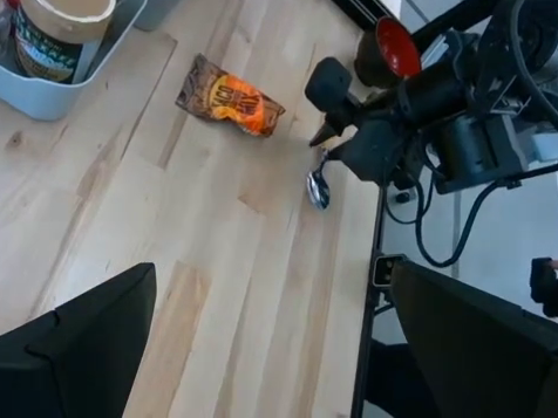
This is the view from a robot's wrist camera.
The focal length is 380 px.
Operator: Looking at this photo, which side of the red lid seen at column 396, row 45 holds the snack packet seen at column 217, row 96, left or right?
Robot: Left
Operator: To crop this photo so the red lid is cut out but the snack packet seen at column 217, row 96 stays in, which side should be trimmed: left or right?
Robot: Right
